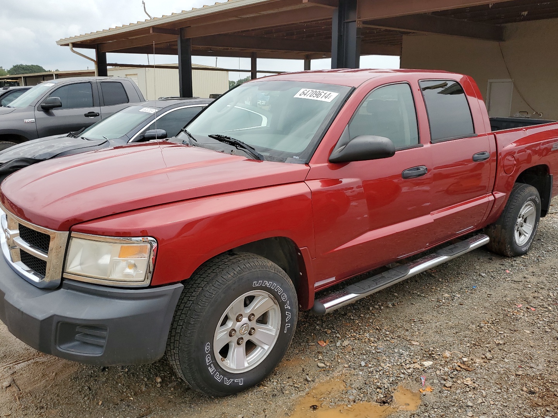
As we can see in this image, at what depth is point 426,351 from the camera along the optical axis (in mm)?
3366

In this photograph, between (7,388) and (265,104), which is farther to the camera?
(265,104)

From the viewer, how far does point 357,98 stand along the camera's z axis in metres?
3.35

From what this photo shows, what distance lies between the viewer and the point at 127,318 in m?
2.28

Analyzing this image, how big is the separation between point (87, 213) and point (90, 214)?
0.06 ft

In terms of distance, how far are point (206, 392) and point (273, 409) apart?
40 cm

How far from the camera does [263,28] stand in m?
14.4

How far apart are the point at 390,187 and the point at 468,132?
4.30ft

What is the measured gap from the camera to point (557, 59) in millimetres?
14030

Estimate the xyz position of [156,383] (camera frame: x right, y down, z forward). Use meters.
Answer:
(-0.76, 1.09, 2.99)

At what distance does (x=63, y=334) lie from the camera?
7.62 ft

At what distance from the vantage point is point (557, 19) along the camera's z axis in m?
13.7

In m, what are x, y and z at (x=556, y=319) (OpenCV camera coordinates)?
(2.22, 0.89, 3.86)

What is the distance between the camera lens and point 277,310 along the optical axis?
114 inches

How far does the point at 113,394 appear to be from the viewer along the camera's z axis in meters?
2.88

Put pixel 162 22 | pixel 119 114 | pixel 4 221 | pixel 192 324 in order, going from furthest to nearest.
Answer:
pixel 162 22 > pixel 119 114 > pixel 4 221 > pixel 192 324

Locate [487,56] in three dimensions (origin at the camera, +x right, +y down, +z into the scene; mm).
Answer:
(6702, -4897, 15517)

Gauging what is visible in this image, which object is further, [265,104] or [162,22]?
[162,22]

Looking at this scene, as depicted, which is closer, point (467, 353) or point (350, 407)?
point (350, 407)

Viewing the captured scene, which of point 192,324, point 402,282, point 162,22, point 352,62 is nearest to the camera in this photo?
point 192,324

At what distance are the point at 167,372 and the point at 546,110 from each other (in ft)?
49.0

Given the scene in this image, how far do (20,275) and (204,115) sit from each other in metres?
2.00

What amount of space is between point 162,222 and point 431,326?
93.6 inches
